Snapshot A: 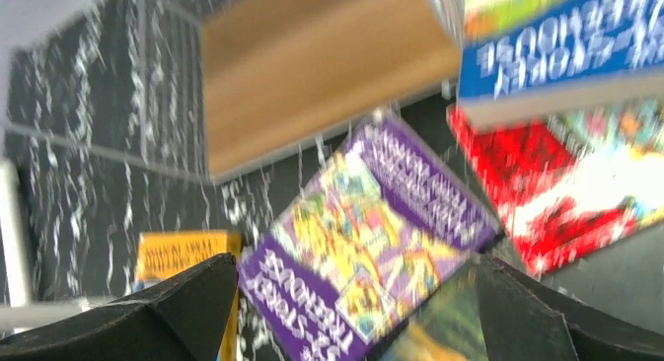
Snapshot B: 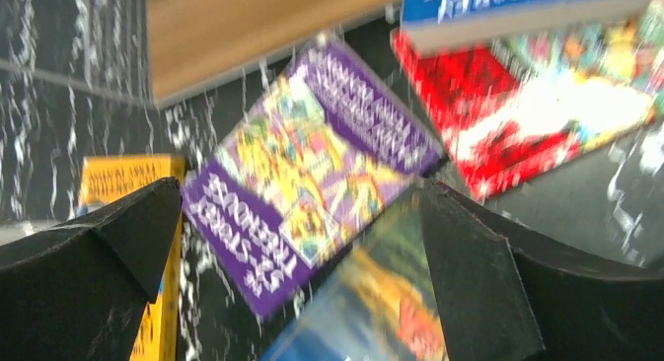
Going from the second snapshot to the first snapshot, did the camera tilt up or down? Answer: Up.
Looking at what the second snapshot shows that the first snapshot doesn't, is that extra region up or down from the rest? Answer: Down.
